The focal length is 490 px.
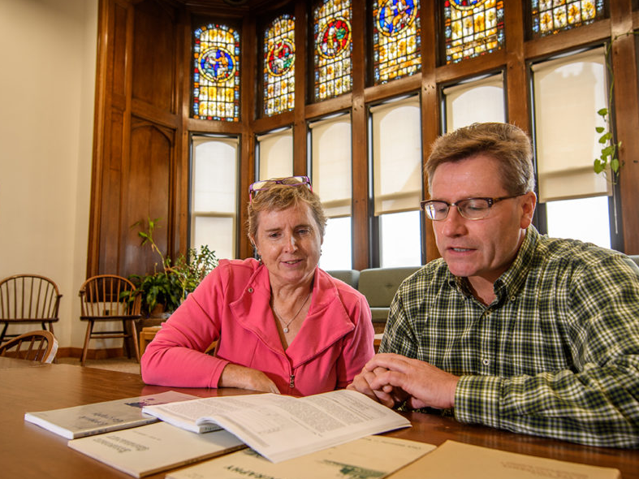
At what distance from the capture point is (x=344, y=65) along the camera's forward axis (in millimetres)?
6191

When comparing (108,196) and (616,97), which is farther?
(108,196)

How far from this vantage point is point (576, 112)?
462 centimetres

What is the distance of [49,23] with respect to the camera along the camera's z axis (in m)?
5.66

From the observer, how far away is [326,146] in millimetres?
6264

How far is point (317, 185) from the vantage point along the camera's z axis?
6291 mm

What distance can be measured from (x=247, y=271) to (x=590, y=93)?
4.30m

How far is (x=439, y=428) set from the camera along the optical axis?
2.51ft

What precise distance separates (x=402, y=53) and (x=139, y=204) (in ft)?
12.0

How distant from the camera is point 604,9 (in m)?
4.58

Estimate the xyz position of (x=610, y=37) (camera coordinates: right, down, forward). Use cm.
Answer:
(263, -183, 446)

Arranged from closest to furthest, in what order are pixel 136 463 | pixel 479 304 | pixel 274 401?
1. pixel 136 463
2. pixel 274 401
3. pixel 479 304

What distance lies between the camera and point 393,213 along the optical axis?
5692 mm

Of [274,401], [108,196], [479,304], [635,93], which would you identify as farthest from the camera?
[108,196]

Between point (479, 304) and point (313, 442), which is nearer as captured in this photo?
point (313, 442)

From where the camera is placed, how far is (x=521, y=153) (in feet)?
3.73

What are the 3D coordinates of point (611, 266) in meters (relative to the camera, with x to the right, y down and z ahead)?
(0.57, 0.05, 0.95)

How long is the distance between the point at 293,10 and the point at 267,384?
6.51m

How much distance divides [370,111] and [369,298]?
2.29 meters

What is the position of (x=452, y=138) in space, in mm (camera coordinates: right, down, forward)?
(314, -238, 1158)

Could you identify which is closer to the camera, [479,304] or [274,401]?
[274,401]

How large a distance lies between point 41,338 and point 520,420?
6.37 ft

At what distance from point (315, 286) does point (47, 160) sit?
5089mm
